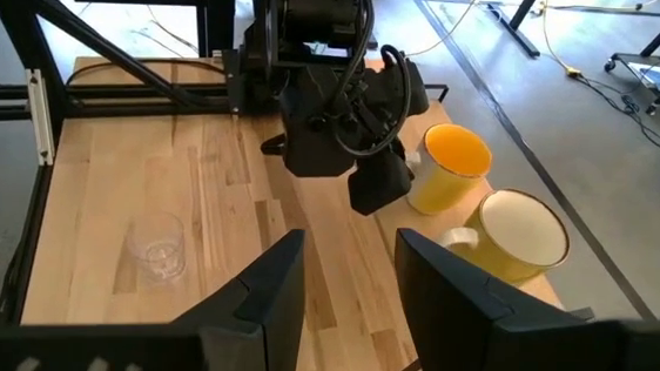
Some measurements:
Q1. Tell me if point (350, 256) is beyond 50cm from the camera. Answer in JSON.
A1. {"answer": true}

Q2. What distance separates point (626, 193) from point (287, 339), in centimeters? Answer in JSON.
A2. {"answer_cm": 276.6}

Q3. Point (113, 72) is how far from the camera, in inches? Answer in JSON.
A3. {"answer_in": 30.0}

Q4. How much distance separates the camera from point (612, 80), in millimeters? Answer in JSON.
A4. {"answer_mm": 3059}

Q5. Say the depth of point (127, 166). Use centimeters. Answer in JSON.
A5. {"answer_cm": 64.2}

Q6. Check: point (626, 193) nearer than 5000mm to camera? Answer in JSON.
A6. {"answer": true}

